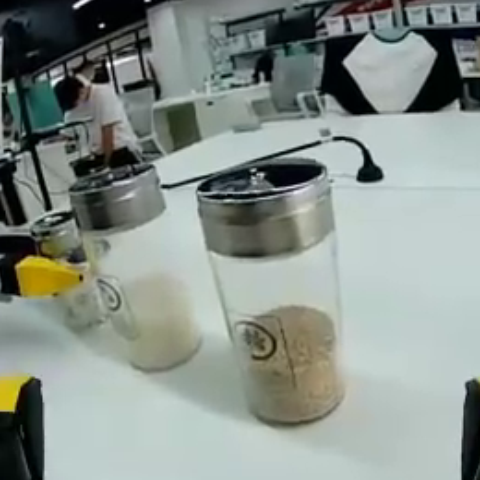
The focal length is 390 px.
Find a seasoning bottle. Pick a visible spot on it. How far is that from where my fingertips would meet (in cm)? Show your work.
Where the fingertips would meet: pixel (285, 369), depth ≈ 12.8 cm
Seasoning bottle: pixel (266, 215), depth ≈ 13.8 cm
Forward = object depth - fingertip depth = 13.8 - 12.8 = 1.0 cm
Right of the fingertips ≈ -0.6 cm
Down from the fingertips ≈ -5.4 cm
Total distance = √(forward² + right² + down²) = √(1.0² + (-0.6)² + (-5.4)²) = 5.5 cm
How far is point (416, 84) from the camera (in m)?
1.097
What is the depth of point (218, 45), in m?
5.542
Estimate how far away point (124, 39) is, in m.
5.576
